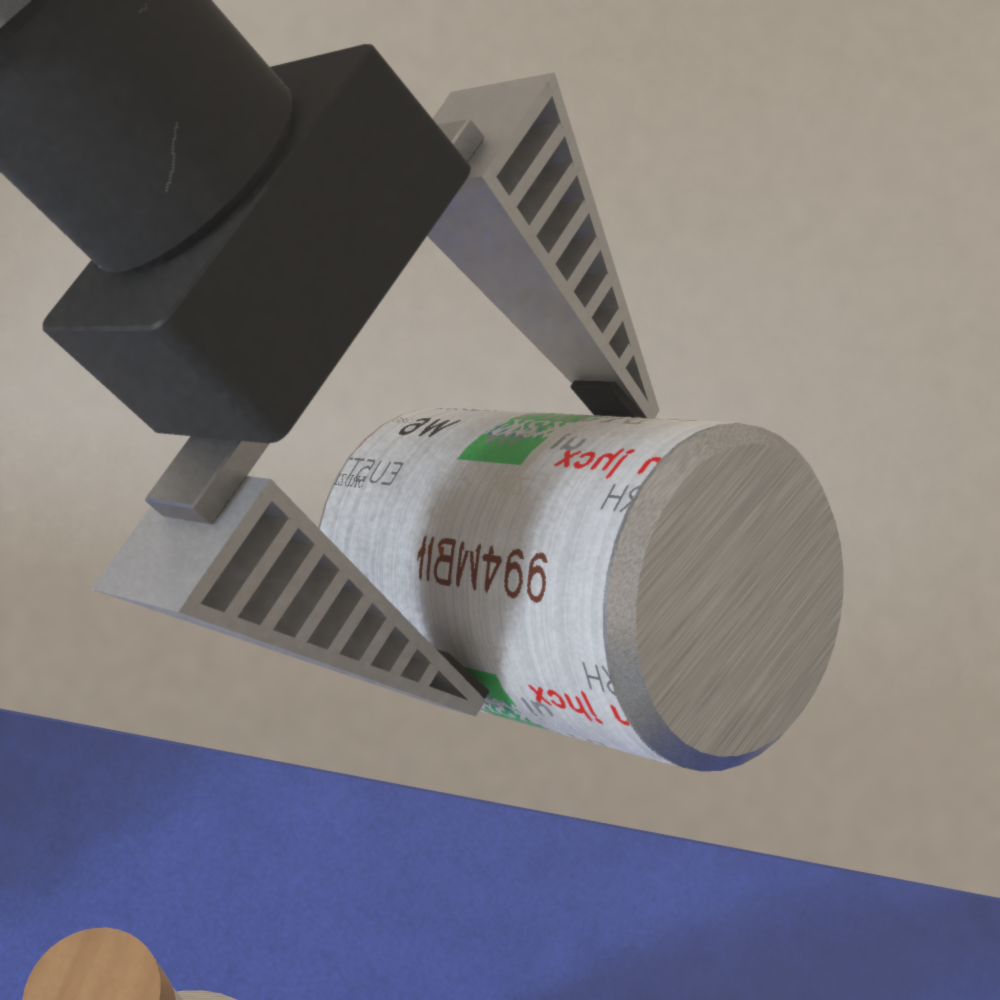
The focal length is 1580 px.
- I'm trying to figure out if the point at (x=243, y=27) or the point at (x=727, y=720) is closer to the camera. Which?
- The point at (x=727, y=720) is the nearer one.
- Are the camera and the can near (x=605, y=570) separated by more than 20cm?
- yes
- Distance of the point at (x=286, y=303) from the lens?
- The point at (x=286, y=303) sits about 28.8cm away.
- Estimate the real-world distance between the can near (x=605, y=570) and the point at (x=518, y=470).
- Approximately 4.2cm.
